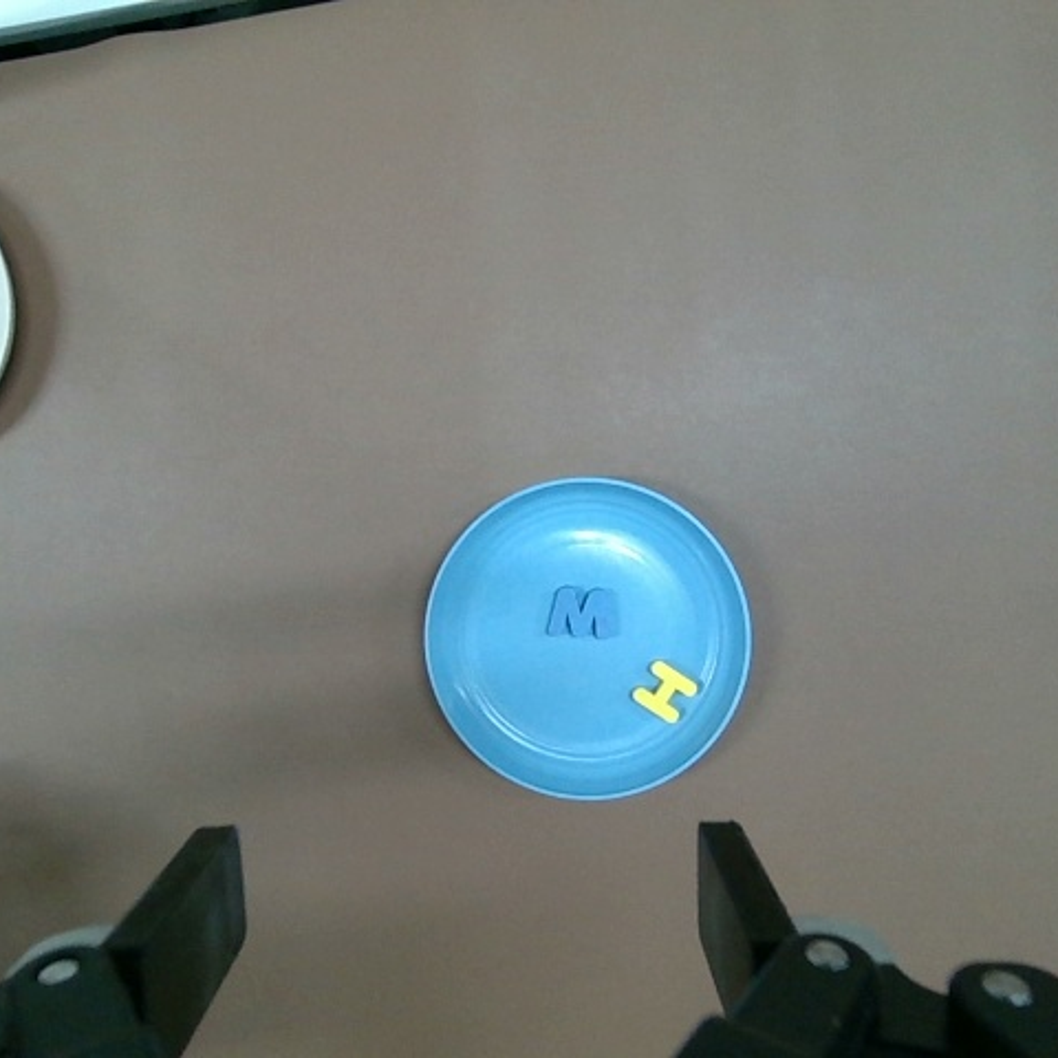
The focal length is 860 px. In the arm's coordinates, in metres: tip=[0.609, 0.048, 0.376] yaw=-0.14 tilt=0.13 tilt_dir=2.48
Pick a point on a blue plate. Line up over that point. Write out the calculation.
Blue plate: at (589, 629)
Going straight down, the gripper lands at: (572, 597)
Error right in the picture ≈ 0.011 m
Error up in the picture ≈ -0.020 m
Picture right, in the arm's axes = (cos(yaw), sin(yaw)) = (cos(-0.14), sin(-0.14)) = (0.990, -0.140)
Picture up, in the arm's axes = (-sin(yaw), cos(yaw)) = (0.140, 0.990)
Move = error right × picture right + error up × picture up = 0.011 × (0.990, -0.140) + (-0.020) × (0.140, 0.990) = (0.008, -0.021) m
Target = tip + move = (0.609, 0.048) + (0.008, -0.021) = (0.617, 0.027) m
Distance to move = √(0.008² + (-0.021)²) = 0.022 m
Lined up before the move (within 0.02 m)? 0.022 ≥ 0.02, so no
